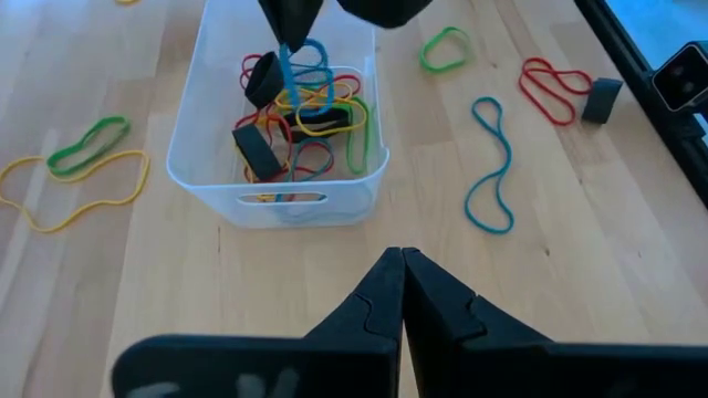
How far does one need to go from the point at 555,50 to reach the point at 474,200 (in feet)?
0.69

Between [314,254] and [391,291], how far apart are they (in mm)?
205

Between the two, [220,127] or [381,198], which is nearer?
[381,198]

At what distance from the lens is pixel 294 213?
10.14 inches

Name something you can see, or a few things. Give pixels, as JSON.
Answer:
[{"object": "bin", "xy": [210, 182]}]

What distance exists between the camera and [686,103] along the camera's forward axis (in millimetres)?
303

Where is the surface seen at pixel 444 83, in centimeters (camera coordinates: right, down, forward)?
(8.6, -11.8, 35.4)

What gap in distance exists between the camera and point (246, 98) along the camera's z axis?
0.35 metres

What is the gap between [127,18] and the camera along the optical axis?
0.41m

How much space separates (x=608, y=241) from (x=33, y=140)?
506 millimetres

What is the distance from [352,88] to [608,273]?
267 millimetres

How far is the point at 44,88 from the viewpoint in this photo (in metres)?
0.36

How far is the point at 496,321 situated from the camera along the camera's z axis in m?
0.06

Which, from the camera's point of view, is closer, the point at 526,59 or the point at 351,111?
the point at 351,111

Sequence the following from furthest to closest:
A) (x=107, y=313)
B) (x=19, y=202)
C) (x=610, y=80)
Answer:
(x=610, y=80)
(x=19, y=202)
(x=107, y=313)

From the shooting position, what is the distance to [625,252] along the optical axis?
0.27 metres

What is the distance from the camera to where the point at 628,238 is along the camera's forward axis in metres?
0.28

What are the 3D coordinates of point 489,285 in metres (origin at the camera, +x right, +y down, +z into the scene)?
(0.097, 0.061, 0.263)
